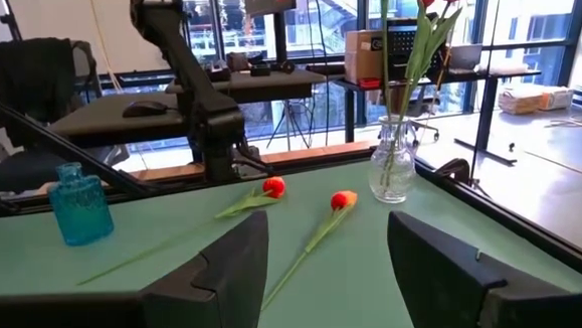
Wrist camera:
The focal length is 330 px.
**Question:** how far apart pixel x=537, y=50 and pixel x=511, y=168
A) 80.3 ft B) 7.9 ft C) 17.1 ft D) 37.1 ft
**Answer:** B

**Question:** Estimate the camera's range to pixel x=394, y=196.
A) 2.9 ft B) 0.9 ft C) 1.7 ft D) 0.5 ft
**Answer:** C

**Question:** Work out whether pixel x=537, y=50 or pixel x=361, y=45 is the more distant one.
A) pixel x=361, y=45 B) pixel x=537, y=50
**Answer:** B

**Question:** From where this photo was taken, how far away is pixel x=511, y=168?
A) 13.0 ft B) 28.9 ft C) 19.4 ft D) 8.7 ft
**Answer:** D

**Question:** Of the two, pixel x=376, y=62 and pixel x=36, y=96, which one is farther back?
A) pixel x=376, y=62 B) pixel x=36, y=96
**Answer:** A

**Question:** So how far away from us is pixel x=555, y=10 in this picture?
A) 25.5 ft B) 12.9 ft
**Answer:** B

